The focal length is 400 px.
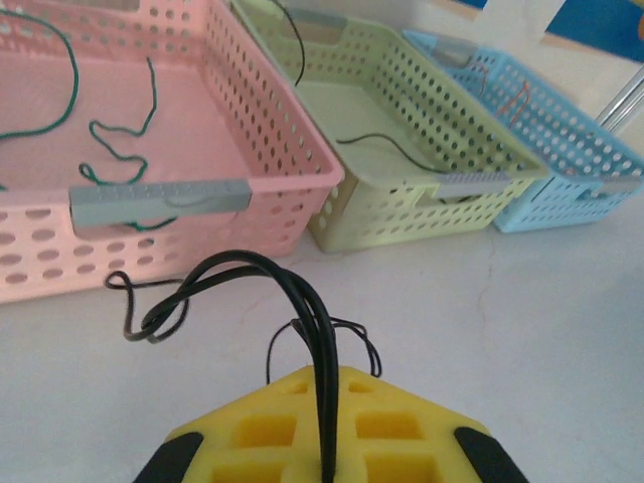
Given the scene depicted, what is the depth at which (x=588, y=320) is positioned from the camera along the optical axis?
0.35 meters

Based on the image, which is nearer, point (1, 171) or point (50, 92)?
point (1, 171)

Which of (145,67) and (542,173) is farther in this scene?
(145,67)

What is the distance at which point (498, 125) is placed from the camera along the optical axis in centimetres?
37.9

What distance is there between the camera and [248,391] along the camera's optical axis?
0.21 m

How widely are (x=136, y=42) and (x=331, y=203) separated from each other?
0.27m

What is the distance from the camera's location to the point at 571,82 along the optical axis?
0.67 metres

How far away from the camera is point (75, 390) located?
0.19 metres

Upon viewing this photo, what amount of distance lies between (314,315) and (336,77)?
0.49m

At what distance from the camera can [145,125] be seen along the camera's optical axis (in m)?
0.33

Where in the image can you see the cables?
[252,274]

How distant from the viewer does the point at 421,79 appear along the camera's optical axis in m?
0.45

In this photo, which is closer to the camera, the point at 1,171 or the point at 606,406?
the point at 1,171

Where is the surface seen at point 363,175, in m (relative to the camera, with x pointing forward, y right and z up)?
(0.244, 0.025, 0.040)

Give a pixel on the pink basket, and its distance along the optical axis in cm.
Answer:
(40, 264), 19.0 cm

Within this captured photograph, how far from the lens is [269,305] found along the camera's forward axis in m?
0.26

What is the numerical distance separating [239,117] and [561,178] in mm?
287

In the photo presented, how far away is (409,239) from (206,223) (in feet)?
0.61

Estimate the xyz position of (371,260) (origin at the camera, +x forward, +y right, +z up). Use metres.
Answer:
(0.317, 0.039, -0.015)
